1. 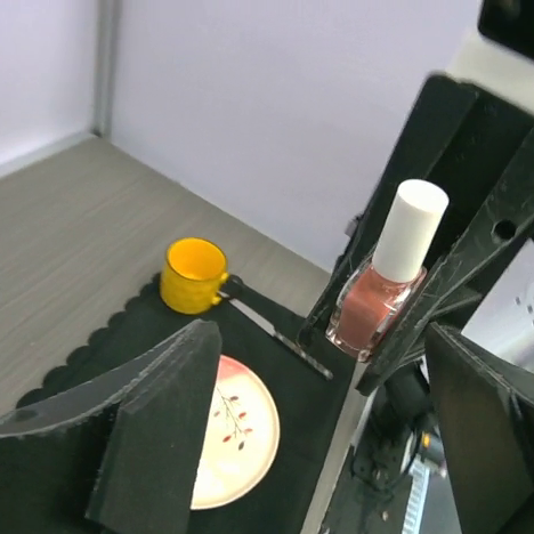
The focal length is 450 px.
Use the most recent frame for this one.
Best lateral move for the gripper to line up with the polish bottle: right.
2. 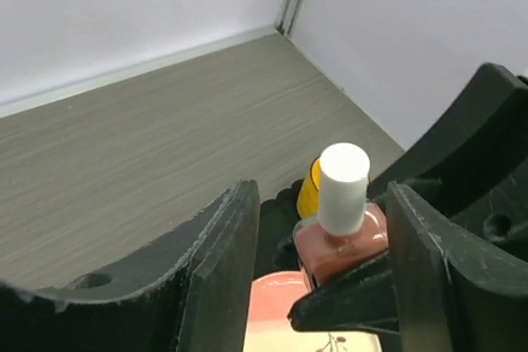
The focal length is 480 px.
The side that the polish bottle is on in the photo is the right.
